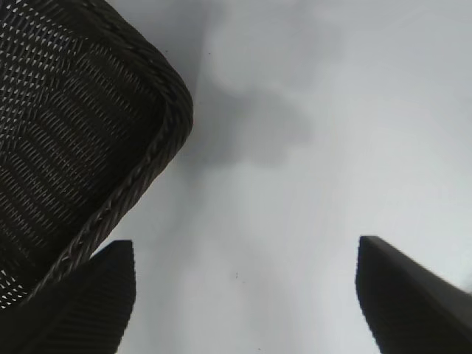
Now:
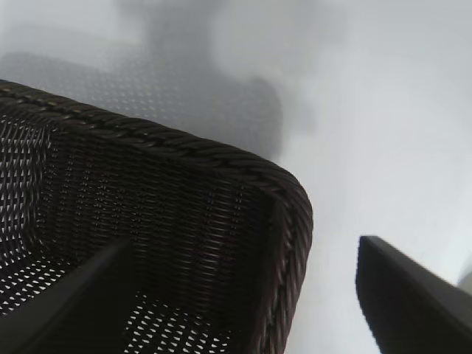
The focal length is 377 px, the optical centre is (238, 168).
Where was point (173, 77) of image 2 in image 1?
hidden
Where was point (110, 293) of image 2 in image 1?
on the gripper
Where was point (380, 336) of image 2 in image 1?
on the gripper
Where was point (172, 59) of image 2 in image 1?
hidden
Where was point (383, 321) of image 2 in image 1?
on the gripper
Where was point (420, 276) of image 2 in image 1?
on the gripper
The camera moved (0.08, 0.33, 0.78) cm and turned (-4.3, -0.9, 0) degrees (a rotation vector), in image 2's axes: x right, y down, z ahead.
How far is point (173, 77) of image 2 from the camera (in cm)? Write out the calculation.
Same point in image 1: hidden, so can't triangulate
Depth by eye ≈ 33.5 cm
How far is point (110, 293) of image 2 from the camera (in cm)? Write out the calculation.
Same point in image 1: it moves with the camera, so can't triangulate
Depth by eye ≈ 10.0 cm
